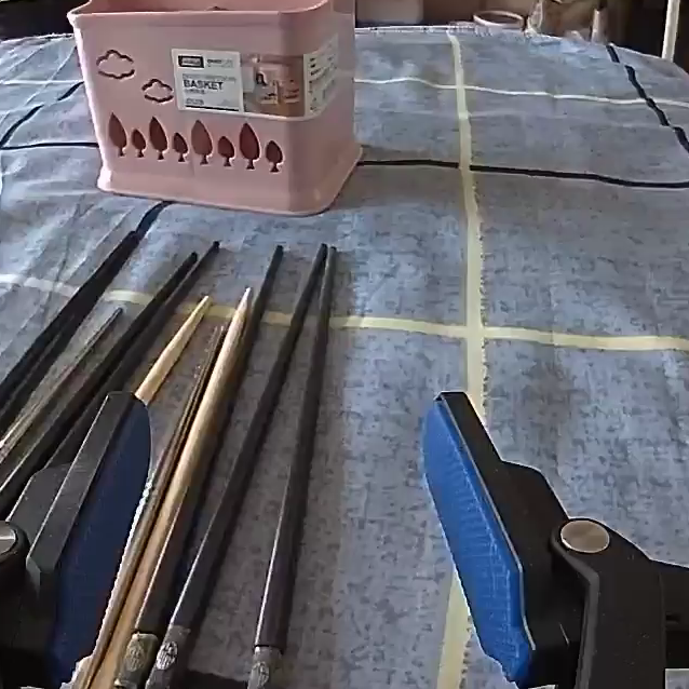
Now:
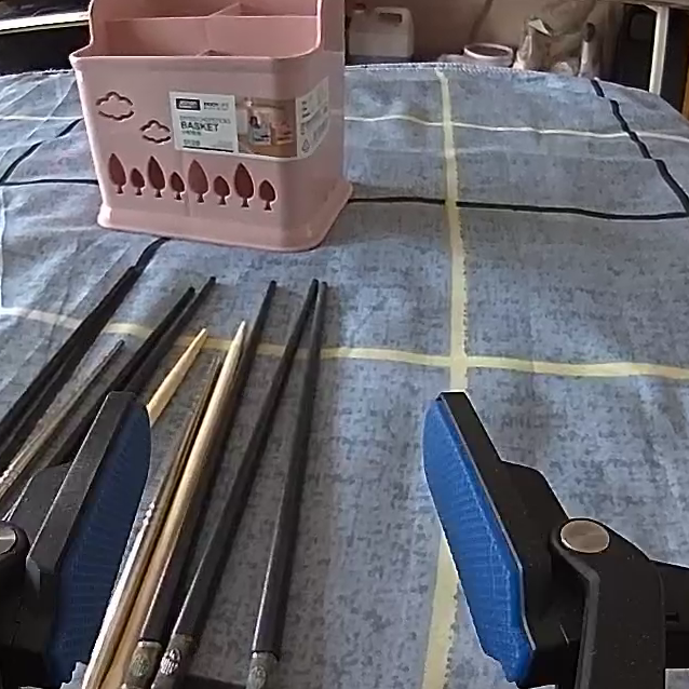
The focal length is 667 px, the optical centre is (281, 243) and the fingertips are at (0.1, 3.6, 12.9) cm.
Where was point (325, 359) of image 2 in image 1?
[335, 328]
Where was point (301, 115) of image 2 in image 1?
[309, 72]
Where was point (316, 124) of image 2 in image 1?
[325, 83]
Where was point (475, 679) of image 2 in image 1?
[494, 676]
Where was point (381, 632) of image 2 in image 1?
[394, 623]
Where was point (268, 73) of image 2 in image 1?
[275, 29]
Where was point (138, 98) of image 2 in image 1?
[139, 56]
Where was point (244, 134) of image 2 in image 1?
[250, 92]
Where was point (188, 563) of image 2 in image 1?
[187, 547]
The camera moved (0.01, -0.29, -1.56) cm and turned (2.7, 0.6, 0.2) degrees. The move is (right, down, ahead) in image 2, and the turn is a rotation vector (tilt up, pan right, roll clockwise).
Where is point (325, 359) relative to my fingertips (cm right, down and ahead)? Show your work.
Same point in image 1: (335, 328)
Lens distortion: small
Corrected for the turn = (335, 328) rotated by (-2.7, -0.6, -0.2) degrees = (329, 360)
Shift in x = 329 − 325 = 4 px, too small to triangulate
Depth by eye ≈ 28.2 cm
Right of the camera = (x − centre x) × depth / focal length = (325 − 281) × 28.2 / 667 = 1.9 cm
Down from the camera = (y − centre y) × depth / focal length = (359 − 243) × 28.2 / 667 = 4.9 cm
From the fingertips = (right, down, depth) − fingertips = (1.9, 4.9, 28.2) − (0.1, 3.6, 12.9) = (1.8, 1.3, 15.3) cm
Would closing now pinch that exact spot? no
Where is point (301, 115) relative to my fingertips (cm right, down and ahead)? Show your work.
Same point in image 1: (309, 72)
Lens distortion: too large to triangulate
Depth by eye ≈ 33.6 cm
Right of the camera ≈ 1.0 cm
Down from the camera ≈ -6.6 cm
From the fingertips = (right, down, depth) − fingertips = (1.0, -6.6, 33.6) − (0.1, 3.6, 12.9) = (0.9, -10.2, 20.7) cm
Would closing now pinch that exact spot? no
